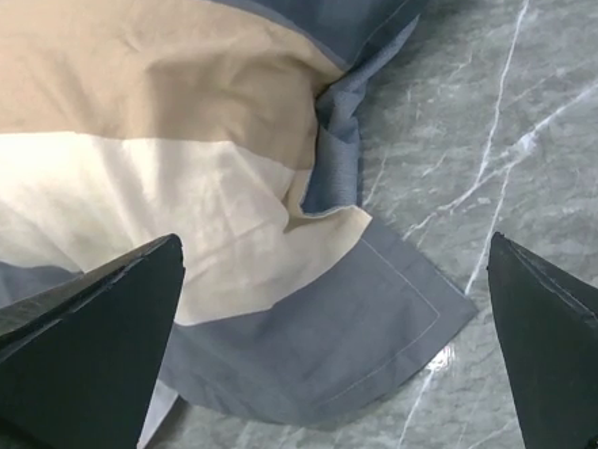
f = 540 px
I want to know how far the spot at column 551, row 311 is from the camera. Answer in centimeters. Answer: 10.0 centimeters.
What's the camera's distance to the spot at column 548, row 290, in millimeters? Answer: 101 millimeters.
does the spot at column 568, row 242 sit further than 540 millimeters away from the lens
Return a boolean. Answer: False
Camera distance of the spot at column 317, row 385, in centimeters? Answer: 35.5 centimeters.
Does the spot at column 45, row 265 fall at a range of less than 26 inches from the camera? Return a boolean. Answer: True
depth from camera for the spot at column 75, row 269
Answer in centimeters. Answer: 39.0 centimeters.
